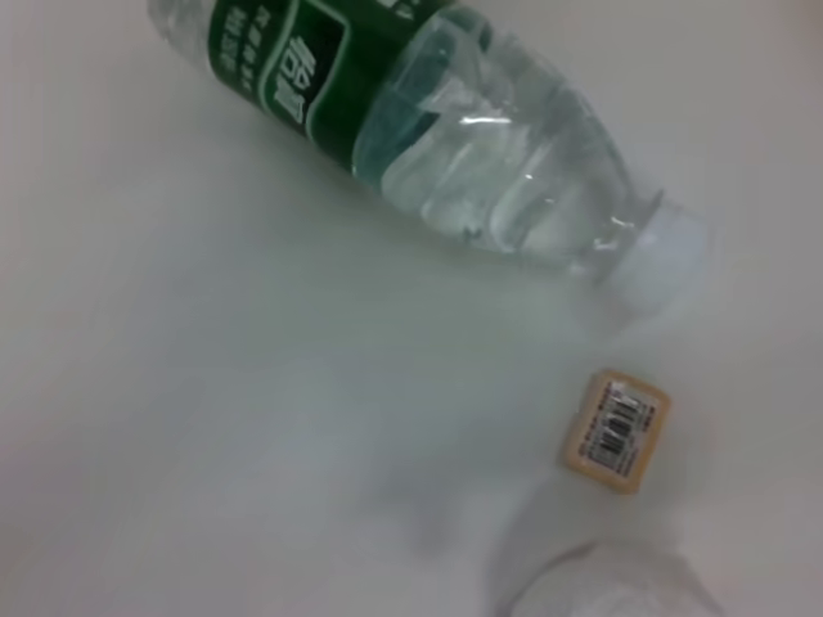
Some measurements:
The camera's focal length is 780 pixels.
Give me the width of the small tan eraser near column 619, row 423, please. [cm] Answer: roughly 2.3cm
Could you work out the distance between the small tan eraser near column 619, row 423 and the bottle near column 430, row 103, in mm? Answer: roughly 107mm
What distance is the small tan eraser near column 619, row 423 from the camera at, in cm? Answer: roughly 23.0cm
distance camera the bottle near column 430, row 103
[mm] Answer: roughly 209mm
